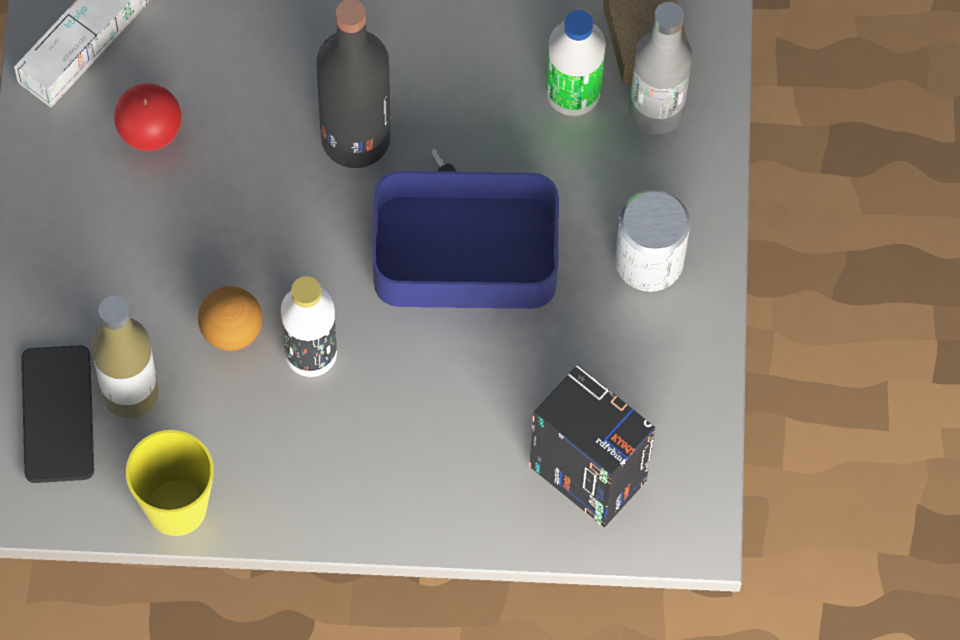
How far does the bottle at (353, 91) lie from the point of view of this shot?
13.0 feet

how far away is point (686, 165) from the camera in this shot
13.6 feet

Of the two, the ball at (230, 318) and point (915, 384), which one is farther back?
point (915, 384)

Pick the farther one: the can at (652, 240) or point (850, 389).
point (850, 389)

